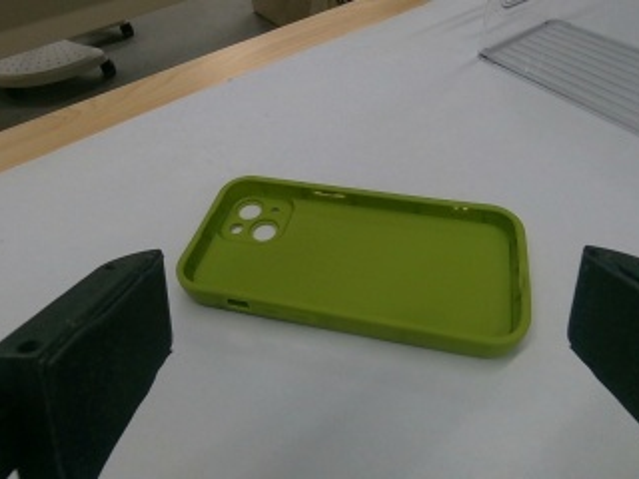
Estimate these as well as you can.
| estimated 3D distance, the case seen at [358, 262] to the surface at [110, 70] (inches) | 71.9 |
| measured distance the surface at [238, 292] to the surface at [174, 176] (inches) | 4.3 |
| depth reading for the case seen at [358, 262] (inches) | 8.2 |
